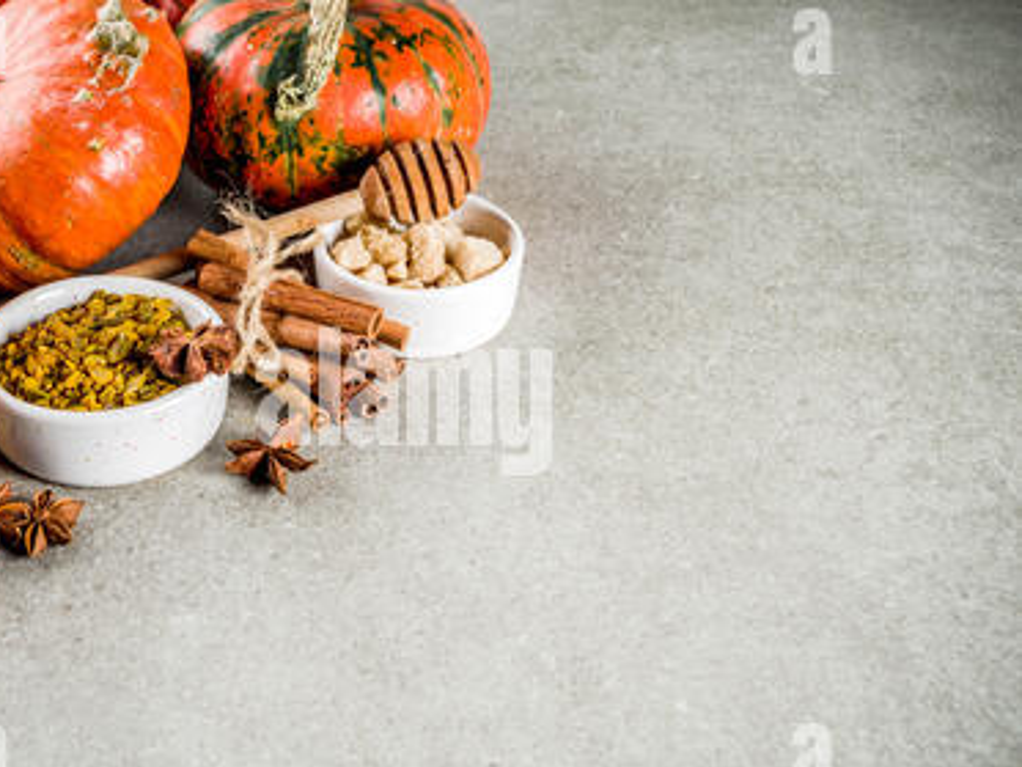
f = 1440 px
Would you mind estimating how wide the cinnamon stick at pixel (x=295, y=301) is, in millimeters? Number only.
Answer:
11
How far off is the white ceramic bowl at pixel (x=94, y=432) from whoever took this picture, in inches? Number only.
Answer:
19
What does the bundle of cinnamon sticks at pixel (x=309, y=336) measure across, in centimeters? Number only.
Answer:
4
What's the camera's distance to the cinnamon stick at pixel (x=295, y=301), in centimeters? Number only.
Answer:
54
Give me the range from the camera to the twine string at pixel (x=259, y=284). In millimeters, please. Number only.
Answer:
532
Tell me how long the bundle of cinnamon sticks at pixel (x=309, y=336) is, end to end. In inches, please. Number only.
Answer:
4
